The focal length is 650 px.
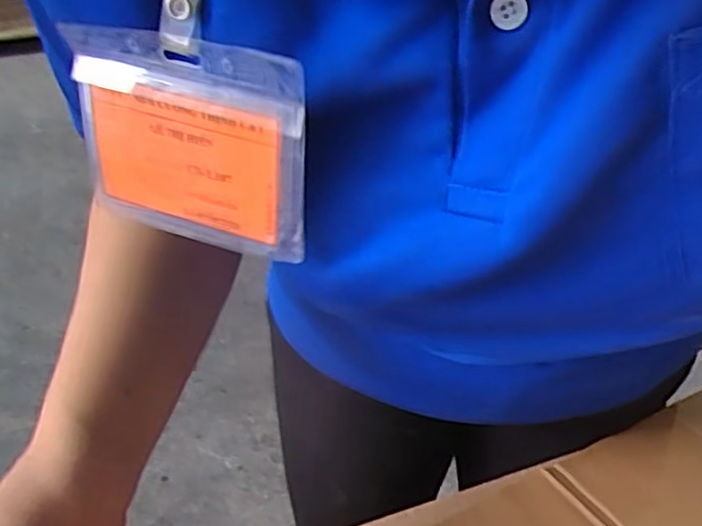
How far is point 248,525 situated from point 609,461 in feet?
3.396

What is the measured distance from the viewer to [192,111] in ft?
0.809

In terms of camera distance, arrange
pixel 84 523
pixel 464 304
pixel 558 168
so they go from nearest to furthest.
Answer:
pixel 558 168 < pixel 464 304 < pixel 84 523

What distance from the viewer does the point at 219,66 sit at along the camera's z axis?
0.766 feet

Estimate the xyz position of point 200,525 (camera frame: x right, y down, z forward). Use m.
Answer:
(-0.296, 0.517, 1.287)

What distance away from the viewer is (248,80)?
23.2 cm

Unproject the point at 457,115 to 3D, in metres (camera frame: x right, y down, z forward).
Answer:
(0.038, -0.053, 0.233)

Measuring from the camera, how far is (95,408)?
32.2 centimetres

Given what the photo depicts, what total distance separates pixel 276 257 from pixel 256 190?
32mm

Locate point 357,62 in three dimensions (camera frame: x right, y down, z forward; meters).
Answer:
(0.002, -0.070, 0.228)

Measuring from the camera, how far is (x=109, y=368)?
340 millimetres

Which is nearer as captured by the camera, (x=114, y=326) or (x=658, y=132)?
(x=658, y=132)

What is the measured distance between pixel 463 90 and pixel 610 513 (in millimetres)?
391

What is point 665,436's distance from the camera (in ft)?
1.811

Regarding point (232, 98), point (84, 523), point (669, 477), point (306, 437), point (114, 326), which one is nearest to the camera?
point (232, 98)

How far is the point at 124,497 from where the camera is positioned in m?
0.329

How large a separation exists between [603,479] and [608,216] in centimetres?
37.8

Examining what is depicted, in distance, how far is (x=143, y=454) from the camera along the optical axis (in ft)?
1.138

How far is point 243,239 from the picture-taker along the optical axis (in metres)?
0.270

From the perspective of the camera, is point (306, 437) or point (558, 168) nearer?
point (558, 168)

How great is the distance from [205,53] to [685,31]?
0.503ft

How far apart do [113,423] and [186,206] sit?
0.425 feet

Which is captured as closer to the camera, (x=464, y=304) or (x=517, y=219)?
(x=517, y=219)
